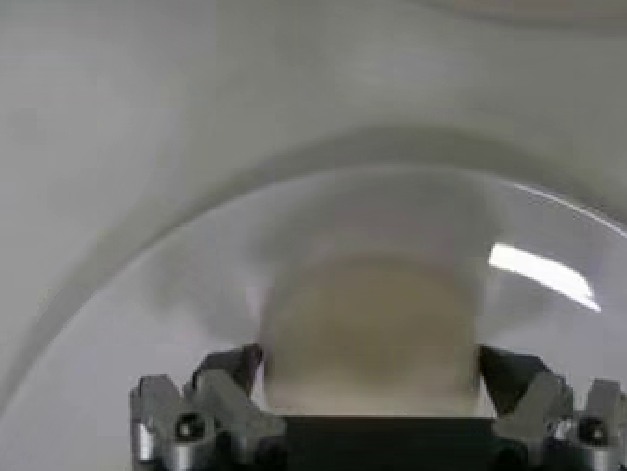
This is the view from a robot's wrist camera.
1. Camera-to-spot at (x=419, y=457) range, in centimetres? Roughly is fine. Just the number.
15
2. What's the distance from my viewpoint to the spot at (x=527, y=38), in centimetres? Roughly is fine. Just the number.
25
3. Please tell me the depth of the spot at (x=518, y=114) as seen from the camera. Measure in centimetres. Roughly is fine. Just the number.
25
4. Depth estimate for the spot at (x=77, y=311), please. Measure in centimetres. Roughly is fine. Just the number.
22
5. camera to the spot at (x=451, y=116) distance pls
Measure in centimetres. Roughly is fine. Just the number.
25
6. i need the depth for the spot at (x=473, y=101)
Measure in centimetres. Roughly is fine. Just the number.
25
